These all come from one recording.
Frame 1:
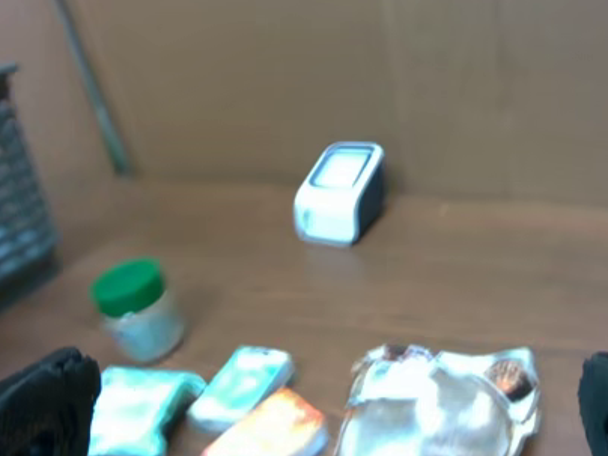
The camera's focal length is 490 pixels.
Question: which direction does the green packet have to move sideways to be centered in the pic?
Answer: Right.

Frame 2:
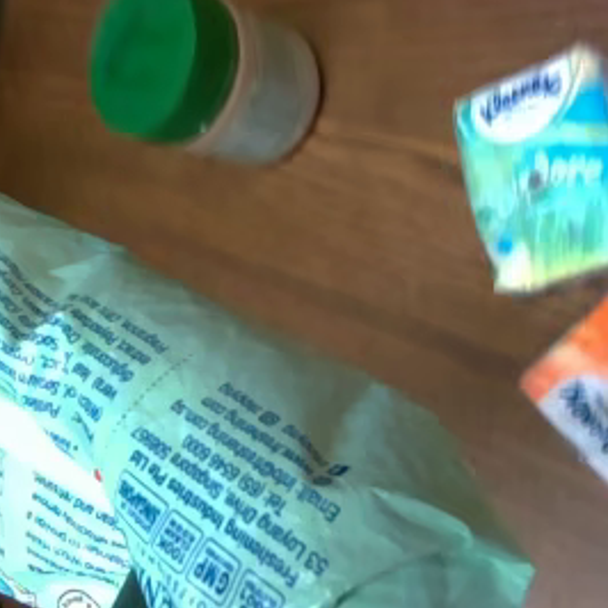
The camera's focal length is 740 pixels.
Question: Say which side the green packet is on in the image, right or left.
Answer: Left.

